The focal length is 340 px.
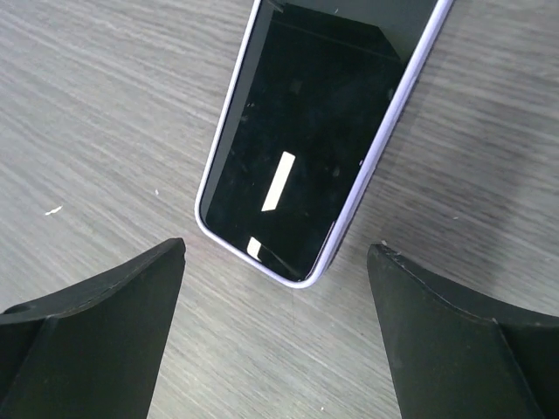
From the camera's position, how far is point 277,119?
15.0 cm

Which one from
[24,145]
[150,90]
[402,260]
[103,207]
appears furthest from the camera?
[24,145]

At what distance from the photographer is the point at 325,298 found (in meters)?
0.167

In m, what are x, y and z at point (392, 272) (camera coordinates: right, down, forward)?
(0.038, 0.022, 0.117)

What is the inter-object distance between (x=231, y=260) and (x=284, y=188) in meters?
0.059

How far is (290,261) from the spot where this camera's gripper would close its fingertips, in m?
0.012

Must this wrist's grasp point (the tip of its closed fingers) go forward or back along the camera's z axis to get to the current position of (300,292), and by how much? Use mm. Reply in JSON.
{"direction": "forward", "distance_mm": 23}

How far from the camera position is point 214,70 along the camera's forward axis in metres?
0.173

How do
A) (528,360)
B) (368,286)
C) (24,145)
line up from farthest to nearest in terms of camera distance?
(24,145), (368,286), (528,360)

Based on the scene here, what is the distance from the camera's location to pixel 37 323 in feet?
0.201

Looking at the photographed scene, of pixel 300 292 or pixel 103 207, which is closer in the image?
pixel 300 292

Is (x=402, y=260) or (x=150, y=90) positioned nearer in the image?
(x=402, y=260)

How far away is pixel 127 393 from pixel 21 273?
10.59 inches

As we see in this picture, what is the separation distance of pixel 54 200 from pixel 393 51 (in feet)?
0.829

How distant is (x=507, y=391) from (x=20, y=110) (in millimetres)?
323

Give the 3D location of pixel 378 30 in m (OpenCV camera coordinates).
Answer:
(0.036, -0.066, 0.126)

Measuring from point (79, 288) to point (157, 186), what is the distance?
0.392 feet

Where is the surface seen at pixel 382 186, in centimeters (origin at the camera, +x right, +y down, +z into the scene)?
(4.3, -1.0, 14.6)

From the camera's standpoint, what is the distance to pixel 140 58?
0.193 m

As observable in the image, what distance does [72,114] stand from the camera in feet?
0.748

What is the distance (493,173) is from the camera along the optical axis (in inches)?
4.97

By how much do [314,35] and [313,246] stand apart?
8.8 centimetres

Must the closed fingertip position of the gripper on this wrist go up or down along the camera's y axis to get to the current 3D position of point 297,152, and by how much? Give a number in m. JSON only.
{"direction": "up", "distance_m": 0.043}

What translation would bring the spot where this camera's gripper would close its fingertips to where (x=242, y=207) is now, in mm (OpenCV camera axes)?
(-16, -19, 16)

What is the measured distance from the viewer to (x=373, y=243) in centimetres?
15.2

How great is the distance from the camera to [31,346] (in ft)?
0.196
